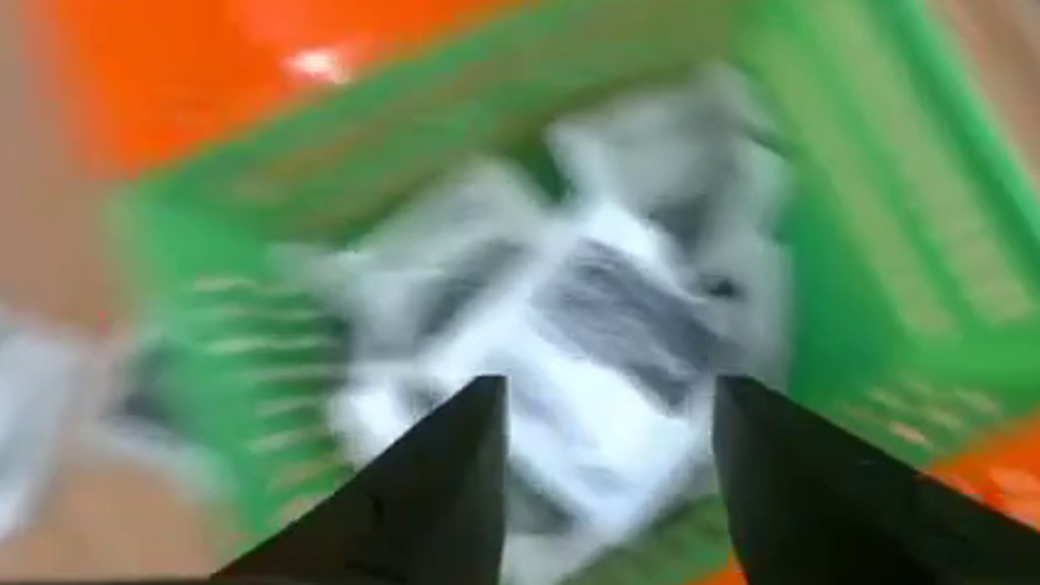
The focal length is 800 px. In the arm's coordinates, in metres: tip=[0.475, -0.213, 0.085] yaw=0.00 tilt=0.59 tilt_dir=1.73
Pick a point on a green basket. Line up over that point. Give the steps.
Green basket: pixel (955, 333)
Going straight down, the gripper lands at: (627, 421)
Gap right in the picture ≈ 0.069 m
Gap up in the picture ≈ 0.018 m
Picture right, in the arm's axes = (cos(yaw), sin(yaw)) = (cos(0.00), sin(0.00)) = (1.000, 0.000)
Picture up, in the arm's axes = (-sin(yaw), cos(yaw)) = (0.000, 1.000)
Move = gap right · picture right + gap up · picture up = 0.069 · (1.000, 0.000) + 0.018 · (0.000, 1.000) = (0.069, 0.018) m
Target = tip + move = (0.475, -0.213) + (0.069, 0.018) = (0.544, -0.195) m
Distance to move = √(0.069² + 0.018²) = 0.071 m
Already lined up (within 0.02 m)? 0.071 ≥ 0.02, so no
